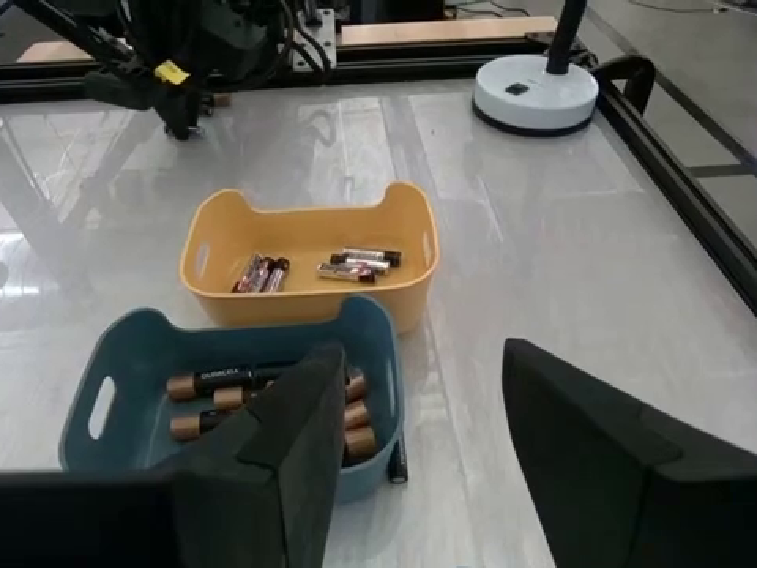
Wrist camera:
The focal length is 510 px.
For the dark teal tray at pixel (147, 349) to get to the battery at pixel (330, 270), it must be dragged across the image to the right.
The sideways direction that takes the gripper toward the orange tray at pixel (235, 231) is left.
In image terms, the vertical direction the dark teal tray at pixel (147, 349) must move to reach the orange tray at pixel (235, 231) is up.
